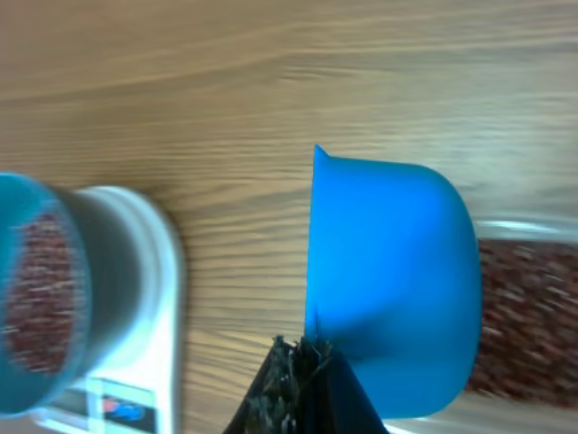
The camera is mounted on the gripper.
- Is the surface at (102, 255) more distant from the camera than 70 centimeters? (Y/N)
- N
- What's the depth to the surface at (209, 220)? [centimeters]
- 36.2 centimeters
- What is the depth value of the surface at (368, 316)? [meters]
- 0.102 meters
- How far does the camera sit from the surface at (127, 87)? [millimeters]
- 402 millimeters
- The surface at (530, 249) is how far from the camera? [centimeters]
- 23.2 centimeters
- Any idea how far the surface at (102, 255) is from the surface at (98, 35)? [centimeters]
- 24.0 centimeters
